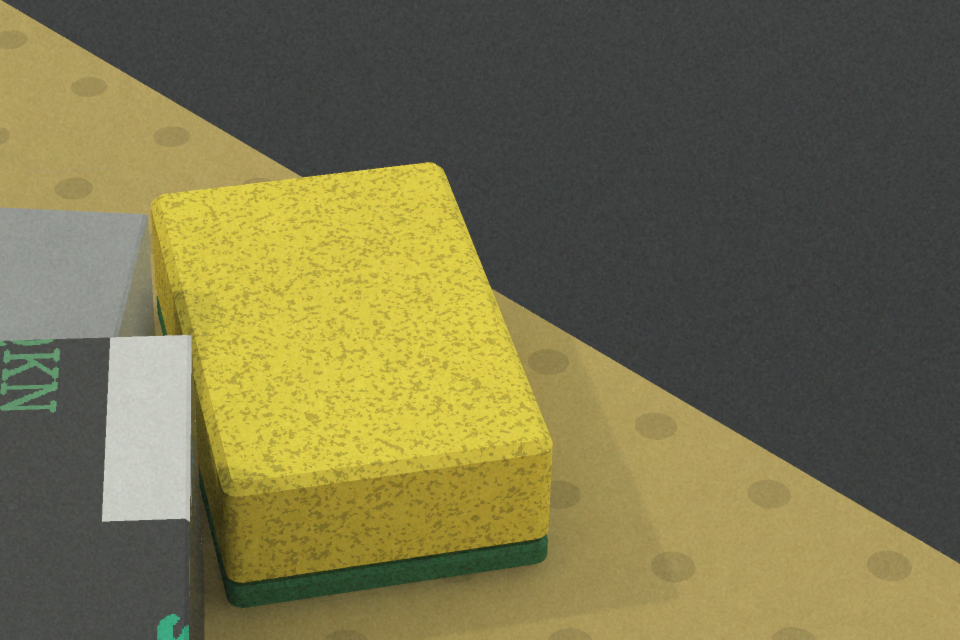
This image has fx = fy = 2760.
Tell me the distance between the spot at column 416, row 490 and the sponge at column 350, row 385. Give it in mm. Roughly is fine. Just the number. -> 29
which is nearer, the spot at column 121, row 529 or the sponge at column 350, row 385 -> spot at column 121, row 529
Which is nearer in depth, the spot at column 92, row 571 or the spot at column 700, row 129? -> spot at column 92, row 571
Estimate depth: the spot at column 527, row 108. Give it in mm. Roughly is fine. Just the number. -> 2382
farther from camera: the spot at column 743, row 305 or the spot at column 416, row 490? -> spot at column 743, row 305
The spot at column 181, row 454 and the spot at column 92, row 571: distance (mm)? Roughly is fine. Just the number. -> 33
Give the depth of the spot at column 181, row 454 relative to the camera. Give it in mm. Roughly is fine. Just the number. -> 497
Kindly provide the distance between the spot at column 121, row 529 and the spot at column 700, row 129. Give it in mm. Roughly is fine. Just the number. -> 1908
